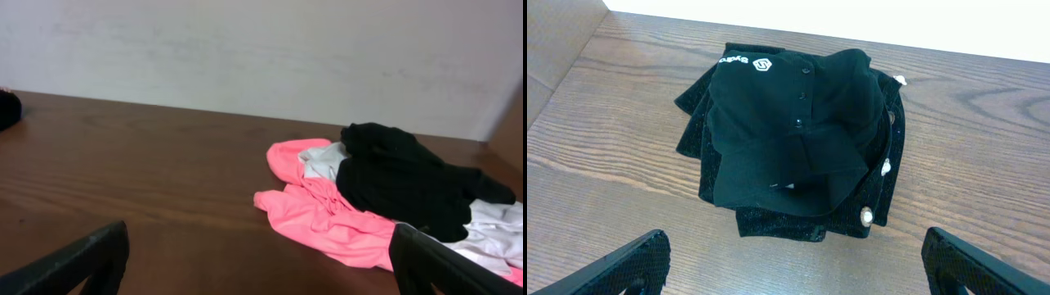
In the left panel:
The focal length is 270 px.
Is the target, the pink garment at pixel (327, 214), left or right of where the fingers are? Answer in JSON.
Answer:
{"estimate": "right"}
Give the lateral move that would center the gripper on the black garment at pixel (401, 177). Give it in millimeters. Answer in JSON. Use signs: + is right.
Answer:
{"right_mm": 173}
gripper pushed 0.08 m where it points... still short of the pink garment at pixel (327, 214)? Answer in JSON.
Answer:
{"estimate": true}
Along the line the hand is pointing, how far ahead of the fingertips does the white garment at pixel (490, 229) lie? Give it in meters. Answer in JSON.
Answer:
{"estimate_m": 0.157}
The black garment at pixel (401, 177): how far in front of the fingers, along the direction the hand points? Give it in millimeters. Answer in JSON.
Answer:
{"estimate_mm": 207}
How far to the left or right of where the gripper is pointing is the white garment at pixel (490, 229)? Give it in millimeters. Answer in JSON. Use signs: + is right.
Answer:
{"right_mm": 256}
